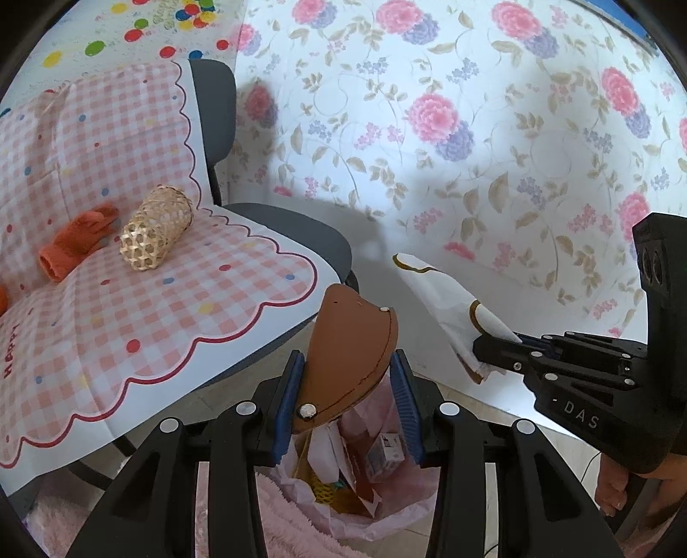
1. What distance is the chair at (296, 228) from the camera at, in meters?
0.391 meters
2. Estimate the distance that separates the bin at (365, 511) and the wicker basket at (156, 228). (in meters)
0.544 meters
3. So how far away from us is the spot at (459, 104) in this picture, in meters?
0.389 meters
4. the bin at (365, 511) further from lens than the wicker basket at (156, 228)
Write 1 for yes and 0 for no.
1
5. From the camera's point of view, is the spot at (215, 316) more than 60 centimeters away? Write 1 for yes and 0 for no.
0
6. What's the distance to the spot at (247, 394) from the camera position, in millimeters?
655 millimeters
